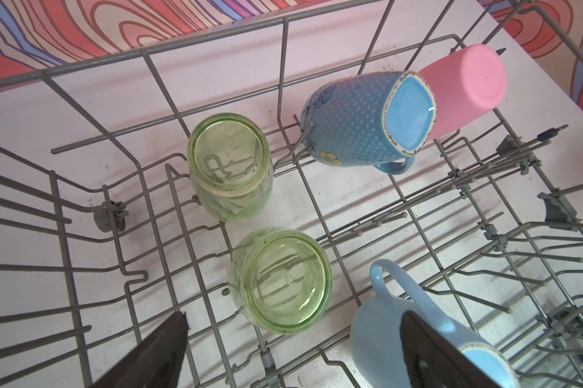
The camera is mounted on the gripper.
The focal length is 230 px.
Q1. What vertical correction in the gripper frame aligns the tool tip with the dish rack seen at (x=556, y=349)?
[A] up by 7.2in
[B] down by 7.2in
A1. [B]

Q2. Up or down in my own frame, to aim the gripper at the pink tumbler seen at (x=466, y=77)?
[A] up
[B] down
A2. [A]

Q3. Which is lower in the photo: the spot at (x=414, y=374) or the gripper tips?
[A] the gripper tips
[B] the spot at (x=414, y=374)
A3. [B]

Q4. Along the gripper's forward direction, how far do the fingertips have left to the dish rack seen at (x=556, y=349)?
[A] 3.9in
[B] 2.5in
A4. [A]

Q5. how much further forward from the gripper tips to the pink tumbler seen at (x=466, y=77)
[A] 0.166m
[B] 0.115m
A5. [A]

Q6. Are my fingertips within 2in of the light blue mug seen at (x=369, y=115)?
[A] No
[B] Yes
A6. [A]

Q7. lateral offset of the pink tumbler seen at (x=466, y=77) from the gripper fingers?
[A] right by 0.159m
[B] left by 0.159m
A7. [A]

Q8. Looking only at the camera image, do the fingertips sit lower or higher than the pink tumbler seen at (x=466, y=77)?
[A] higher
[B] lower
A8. [B]

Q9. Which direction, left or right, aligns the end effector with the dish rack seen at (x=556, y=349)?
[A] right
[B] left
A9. [A]

